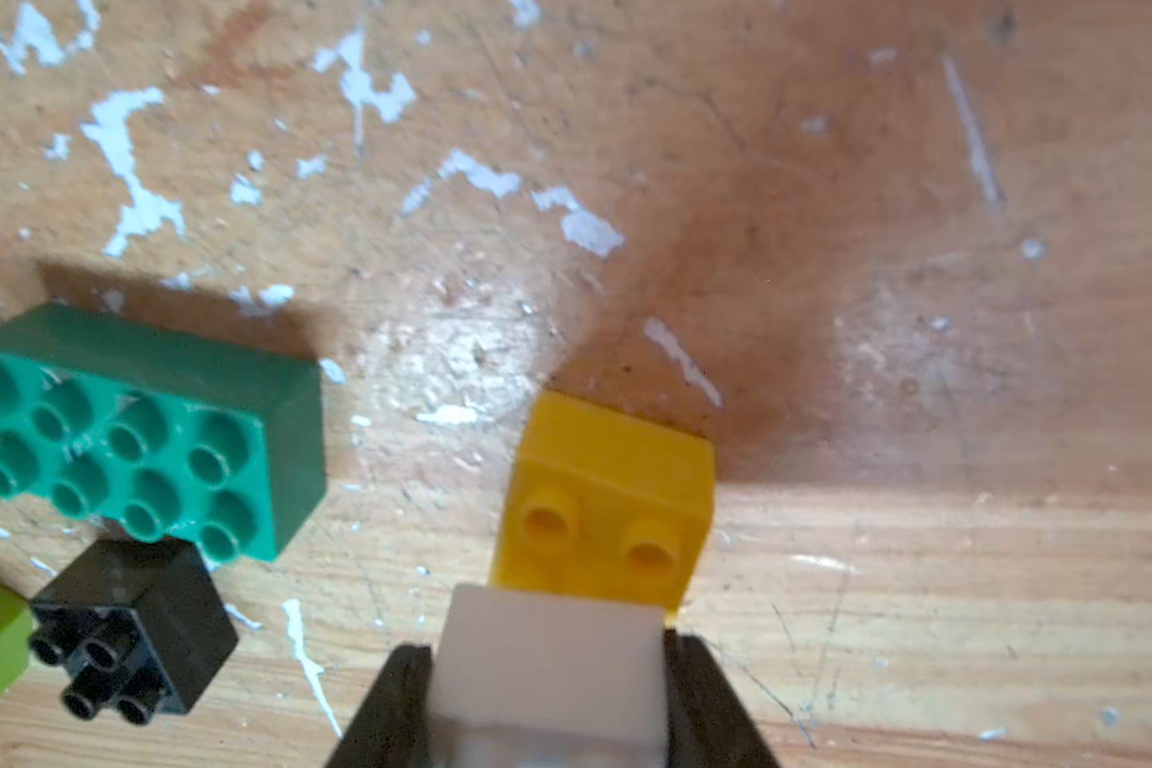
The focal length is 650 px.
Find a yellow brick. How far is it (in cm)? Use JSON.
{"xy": [608, 514], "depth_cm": 10.2}
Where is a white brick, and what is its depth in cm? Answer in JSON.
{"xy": [546, 713], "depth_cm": 7.7}
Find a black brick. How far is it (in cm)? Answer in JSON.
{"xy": [128, 631], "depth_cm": 14.4}
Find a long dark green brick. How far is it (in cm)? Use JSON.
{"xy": [139, 432], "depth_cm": 11.2}
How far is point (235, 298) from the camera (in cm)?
12.6
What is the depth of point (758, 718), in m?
0.135
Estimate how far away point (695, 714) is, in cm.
7.6
